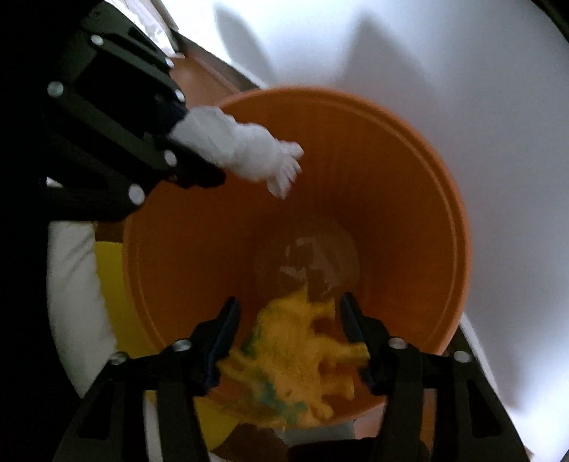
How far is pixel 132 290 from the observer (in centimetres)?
13.7

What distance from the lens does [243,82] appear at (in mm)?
407

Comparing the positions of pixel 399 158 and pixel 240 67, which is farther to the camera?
pixel 240 67

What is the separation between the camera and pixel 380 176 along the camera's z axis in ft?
0.59

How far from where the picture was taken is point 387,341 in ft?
0.23

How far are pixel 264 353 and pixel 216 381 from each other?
23 mm

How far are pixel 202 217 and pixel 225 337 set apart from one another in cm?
14.9

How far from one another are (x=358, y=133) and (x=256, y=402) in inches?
7.26

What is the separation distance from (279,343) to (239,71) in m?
0.49

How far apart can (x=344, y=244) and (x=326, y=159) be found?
0.379 ft

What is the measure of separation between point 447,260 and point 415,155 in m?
0.08

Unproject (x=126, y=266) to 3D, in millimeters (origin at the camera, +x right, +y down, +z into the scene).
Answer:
(-117, 24, 139)

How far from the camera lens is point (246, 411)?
0.242 ft

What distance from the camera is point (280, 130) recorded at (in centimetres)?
17.9

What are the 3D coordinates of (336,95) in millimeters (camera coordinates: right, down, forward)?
(37, -100, 144)

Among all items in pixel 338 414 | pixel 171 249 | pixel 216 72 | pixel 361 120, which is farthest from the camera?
pixel 216 72

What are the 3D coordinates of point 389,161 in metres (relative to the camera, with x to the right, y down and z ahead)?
(0.082, -0.056, 0.162)

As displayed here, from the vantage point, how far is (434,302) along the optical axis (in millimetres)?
136

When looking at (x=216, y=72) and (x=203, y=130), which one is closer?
(x=203, y=130)

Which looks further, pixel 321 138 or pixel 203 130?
pixel 321 138

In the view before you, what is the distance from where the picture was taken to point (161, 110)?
0.10m

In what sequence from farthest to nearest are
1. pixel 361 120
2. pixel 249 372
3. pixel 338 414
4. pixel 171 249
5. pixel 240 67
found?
pixel 240 67, pixel 171 249, pixel 361 120, pixel 338 414, pixel 249 372

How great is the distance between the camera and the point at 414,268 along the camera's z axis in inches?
6.71
